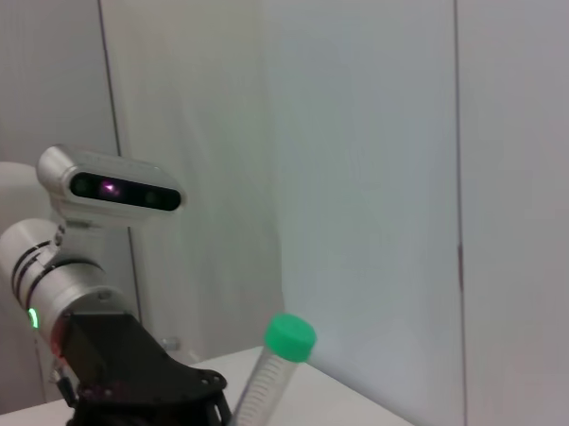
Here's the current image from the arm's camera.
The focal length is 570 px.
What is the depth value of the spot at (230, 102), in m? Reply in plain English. The camera is separated from the spot at (230, 102) by 1.241 m.
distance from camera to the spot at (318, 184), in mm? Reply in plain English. The depth of the spot at (318, 184) is 794 mm.
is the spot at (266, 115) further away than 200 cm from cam no
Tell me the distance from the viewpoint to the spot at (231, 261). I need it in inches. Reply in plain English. The camera sees the spot at (231, 261) at a depth of 51.8 in.
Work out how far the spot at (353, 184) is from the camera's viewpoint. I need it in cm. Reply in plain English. The estimated depth of the spot at (353, 184) from the camera is 72.7 cm.
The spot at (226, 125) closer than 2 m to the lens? yes
